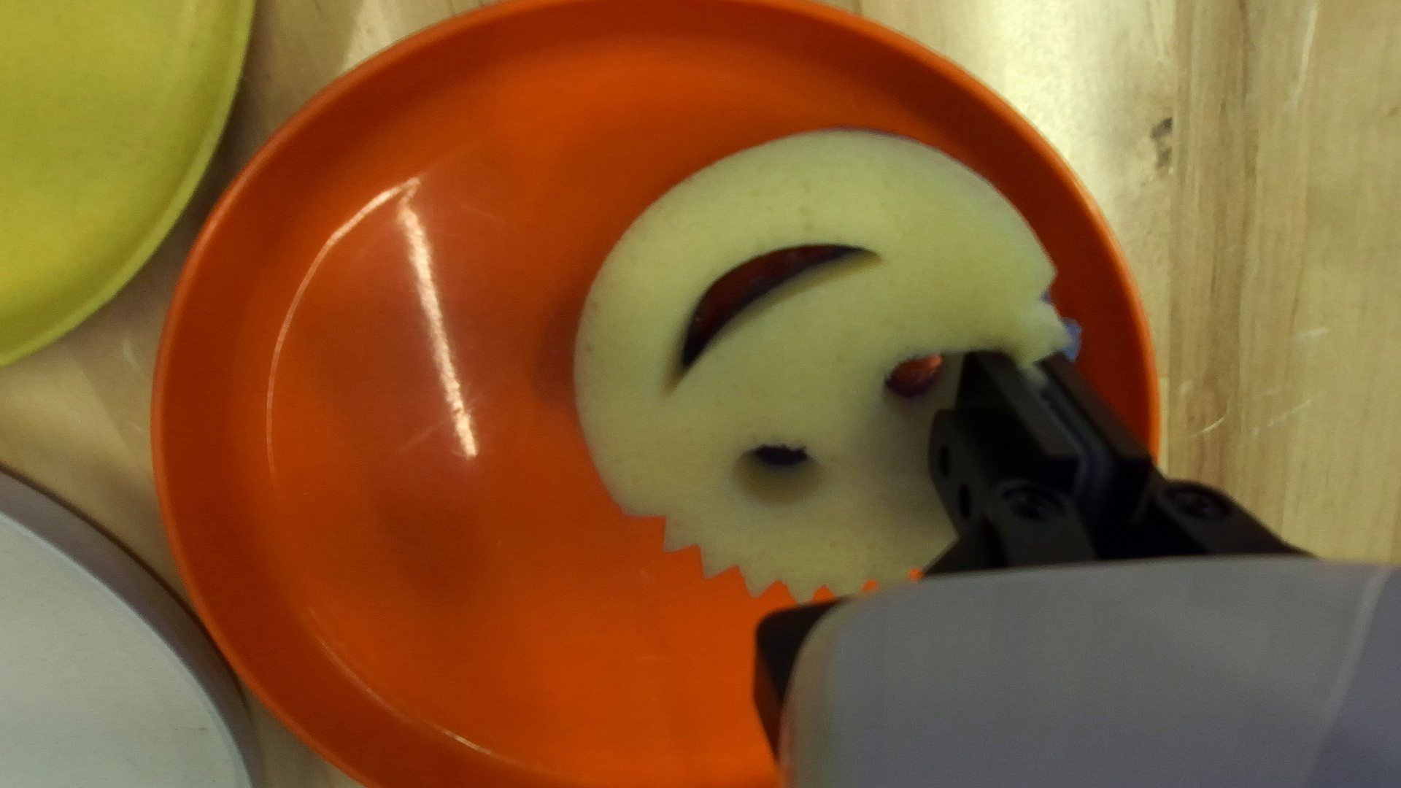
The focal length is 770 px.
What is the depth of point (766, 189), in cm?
13.7
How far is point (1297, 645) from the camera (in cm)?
6.9
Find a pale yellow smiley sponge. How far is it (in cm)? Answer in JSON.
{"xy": [831, 306], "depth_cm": 14.4}
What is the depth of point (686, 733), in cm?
25.2
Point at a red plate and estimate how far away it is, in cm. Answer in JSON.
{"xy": [364, 541], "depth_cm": 22.0}
